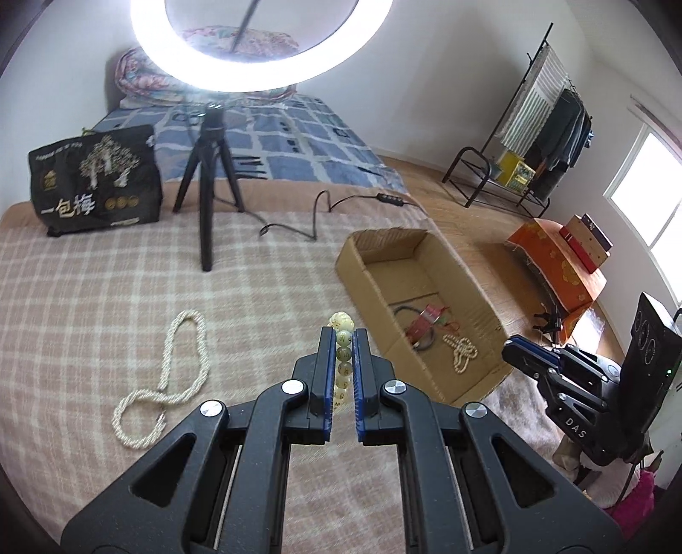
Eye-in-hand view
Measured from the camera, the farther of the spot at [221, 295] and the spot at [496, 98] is the spot at [496, 98].
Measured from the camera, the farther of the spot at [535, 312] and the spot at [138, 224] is the spot at [535, 312].
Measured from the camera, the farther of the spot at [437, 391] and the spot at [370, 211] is the spot at [370, 211].
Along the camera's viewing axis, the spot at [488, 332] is 13.5 inches out.
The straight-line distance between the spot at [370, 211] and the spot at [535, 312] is 48.7 inches.
